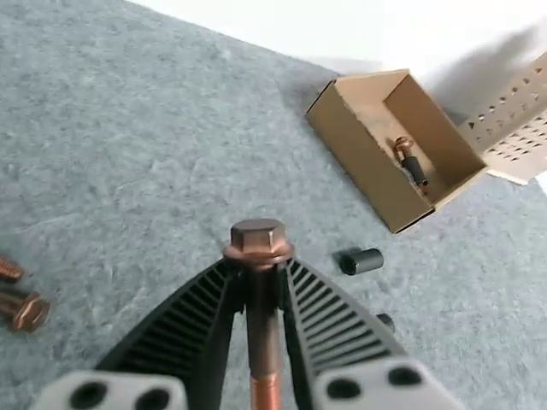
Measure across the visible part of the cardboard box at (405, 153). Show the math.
True span: about 15.2 cm
Edge pixels: (347, 77), (443, 204)
Apparent span = sqrt((443 - 347)^2 + (204 - 77)^2) = 159 px
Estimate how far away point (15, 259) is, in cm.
20.4
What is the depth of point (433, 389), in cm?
7.0
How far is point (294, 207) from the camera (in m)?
0.323
